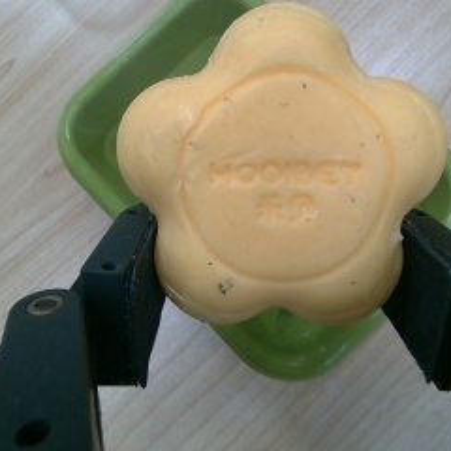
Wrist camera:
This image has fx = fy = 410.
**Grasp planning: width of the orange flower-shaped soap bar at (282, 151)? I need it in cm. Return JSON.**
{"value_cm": 5.4}

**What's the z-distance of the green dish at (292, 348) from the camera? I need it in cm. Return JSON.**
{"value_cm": 12.4}

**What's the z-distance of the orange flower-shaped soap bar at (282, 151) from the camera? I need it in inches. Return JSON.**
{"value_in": 2.5}

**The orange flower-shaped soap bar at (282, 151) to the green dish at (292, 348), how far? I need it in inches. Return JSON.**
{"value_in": 3.1}

